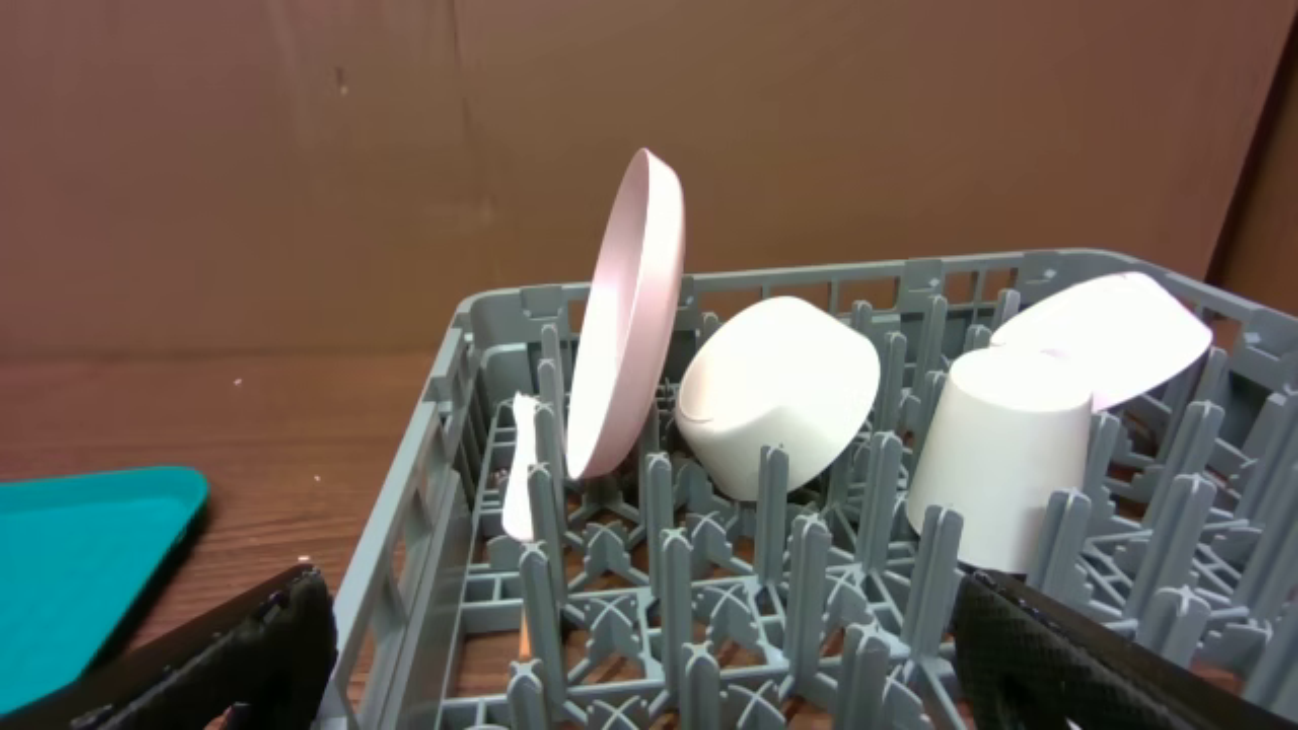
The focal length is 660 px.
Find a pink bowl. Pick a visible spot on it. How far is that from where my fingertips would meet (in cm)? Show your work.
Where the fingertips would meet: at (641, 604), depth: about 9.5 cm
Pink bowl: at (623, 404), depth: about 28.8 cm
Ahead = object depth - fingertip depth = 28.8 - 9.5 = 19.3 cm
Right of the fingertips: about -0.8 cm
Down from the fingertips: about -1.6 cm
Total distance = sqrt(ahead^2 + right^2 + down^2) = sqrt(19.3^2 + (-0.8)^2 + (-1.6)^2) = 19.4 cm
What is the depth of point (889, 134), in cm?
55.0
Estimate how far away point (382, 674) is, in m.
0.221
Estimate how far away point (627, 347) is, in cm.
27.7
